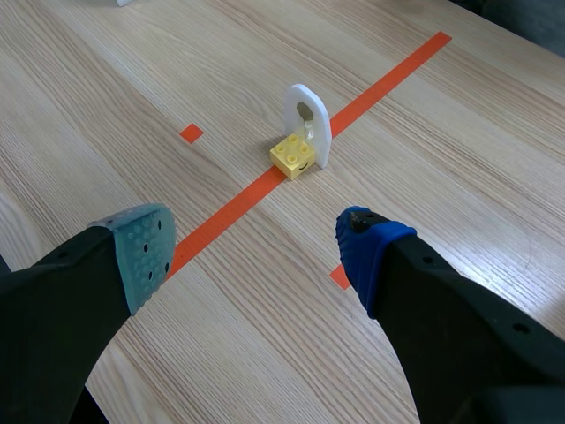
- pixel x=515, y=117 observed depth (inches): 14.8
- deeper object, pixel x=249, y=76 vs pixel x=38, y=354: pixel x=249, y=76
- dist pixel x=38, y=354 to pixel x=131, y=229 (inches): 1.7
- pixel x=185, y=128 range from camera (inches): 14.8
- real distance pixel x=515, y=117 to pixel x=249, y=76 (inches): 12.0
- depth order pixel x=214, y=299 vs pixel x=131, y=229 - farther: pixel x=214, y=299
